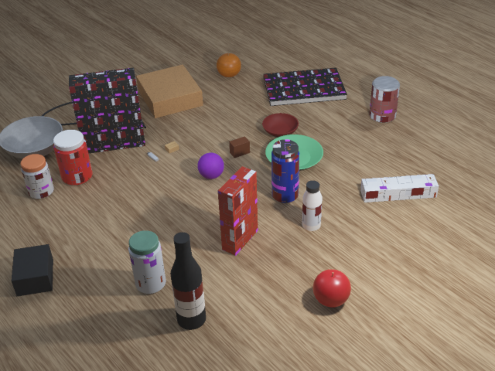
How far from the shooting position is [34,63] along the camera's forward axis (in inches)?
89.39

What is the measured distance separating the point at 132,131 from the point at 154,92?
19.3cm

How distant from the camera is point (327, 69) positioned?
2159 mm

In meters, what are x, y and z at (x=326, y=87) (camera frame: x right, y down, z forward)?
(0.229, -0.286, 2.084)

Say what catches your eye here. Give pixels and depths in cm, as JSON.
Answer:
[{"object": "bowl", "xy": [30, 136], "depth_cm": 194.9}]

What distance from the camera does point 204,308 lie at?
4.709 ft

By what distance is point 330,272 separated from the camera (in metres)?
1.454

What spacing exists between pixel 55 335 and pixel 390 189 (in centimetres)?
82.6

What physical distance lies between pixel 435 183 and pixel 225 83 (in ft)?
2.433

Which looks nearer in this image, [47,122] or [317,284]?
[317,284]

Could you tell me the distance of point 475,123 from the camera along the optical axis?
1.955 metres

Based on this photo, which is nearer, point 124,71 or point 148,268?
point 148,268

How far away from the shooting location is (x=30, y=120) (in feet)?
6.390

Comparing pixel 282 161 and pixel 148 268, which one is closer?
pixel 148 268

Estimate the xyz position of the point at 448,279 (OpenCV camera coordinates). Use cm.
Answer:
(42.9, 20.1, 152.4)

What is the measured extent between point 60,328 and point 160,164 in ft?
1.821

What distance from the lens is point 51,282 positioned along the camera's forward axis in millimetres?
1532

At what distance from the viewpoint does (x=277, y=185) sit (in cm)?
169.1
